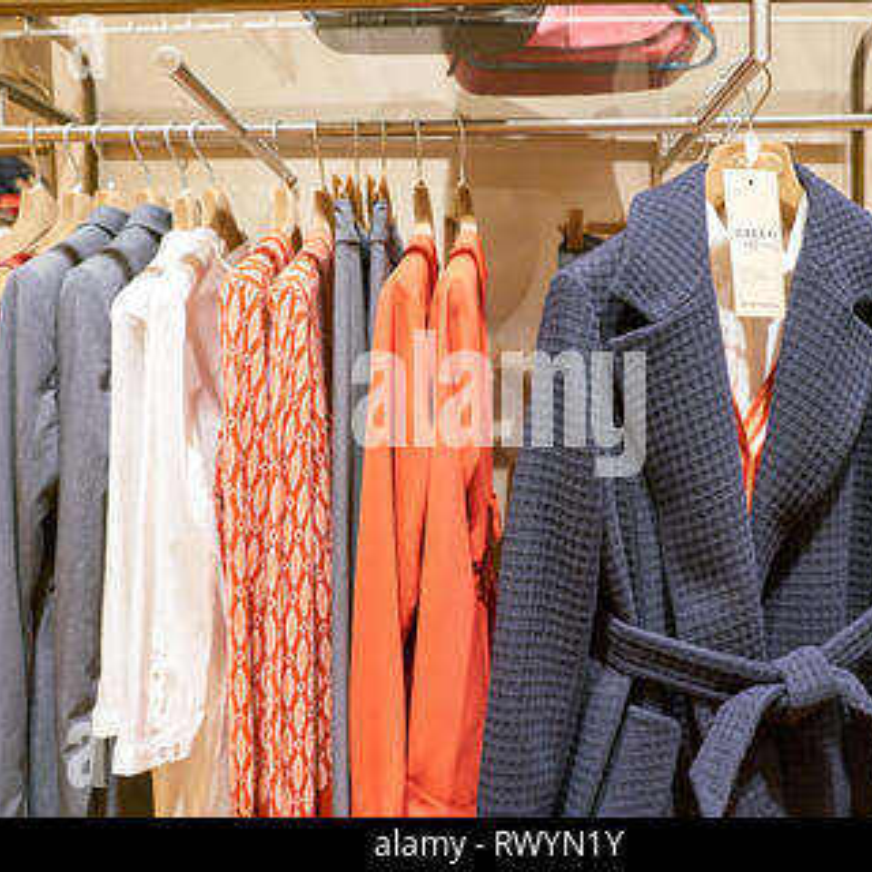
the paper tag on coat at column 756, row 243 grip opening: 0.05 metres
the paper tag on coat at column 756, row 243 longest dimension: 0.16 metres
